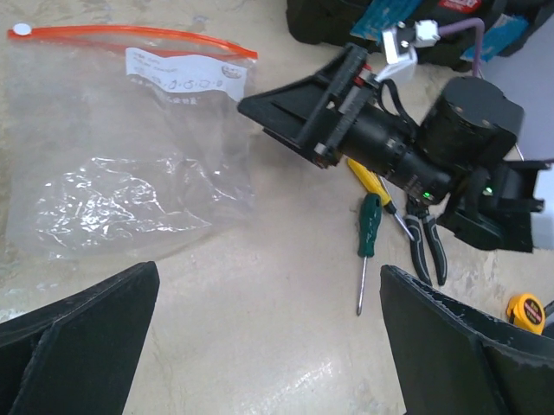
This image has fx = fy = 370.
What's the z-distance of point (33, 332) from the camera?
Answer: 0.079 m
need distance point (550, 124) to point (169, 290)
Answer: 0.758 m
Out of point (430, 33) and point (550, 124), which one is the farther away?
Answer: Point (550, 124)
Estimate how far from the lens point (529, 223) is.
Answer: 0.305 m
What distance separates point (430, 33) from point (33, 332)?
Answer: 0.383 m
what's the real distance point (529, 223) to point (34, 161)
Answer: 0.455 m
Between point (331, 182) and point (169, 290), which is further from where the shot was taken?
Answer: Point (331, 182)
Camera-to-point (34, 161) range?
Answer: 0.366 m
